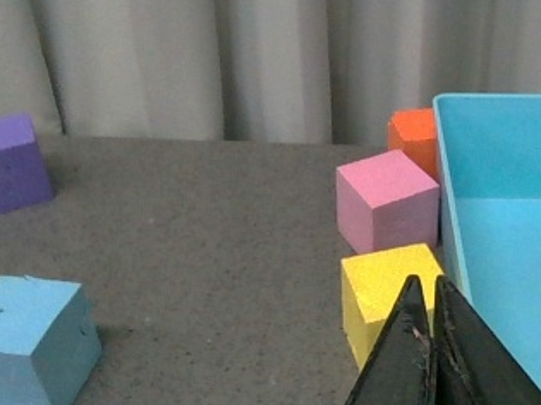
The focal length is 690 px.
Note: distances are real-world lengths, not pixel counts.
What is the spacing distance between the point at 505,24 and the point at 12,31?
47.5 cm

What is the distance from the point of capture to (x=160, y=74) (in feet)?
2.206

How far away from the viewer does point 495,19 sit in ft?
2.140

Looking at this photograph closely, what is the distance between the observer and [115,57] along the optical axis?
678 mm

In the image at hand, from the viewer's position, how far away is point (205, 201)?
0.615 metres

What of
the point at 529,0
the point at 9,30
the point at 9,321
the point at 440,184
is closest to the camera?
the point at 9,321

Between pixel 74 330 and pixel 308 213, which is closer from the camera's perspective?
pixel 74 330

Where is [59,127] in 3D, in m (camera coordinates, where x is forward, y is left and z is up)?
(0.744, 0.220, 0.080)

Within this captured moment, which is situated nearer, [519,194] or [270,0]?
[519,194]

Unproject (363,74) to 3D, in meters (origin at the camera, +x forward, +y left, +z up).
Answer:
(0.684, -0.095, 0.131)

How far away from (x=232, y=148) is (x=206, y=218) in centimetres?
11.3

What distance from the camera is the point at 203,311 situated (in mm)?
502

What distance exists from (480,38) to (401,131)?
0.582 feet

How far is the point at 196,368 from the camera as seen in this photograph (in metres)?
0.461

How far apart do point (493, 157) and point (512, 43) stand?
15.5cm

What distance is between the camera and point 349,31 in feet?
2.168

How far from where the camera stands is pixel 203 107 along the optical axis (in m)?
0.700

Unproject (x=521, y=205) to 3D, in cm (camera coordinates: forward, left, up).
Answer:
(57.2, -21.6, -0.3)

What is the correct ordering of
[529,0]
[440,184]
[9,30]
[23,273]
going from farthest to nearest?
1. [9,30]
2. [529,0]
3. [23,273]
4. [440,184]

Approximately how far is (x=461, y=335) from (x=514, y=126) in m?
0.500

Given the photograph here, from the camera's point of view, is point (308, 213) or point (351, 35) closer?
point (308, 213)

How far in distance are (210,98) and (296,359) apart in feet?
1.073

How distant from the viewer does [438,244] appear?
535 mm
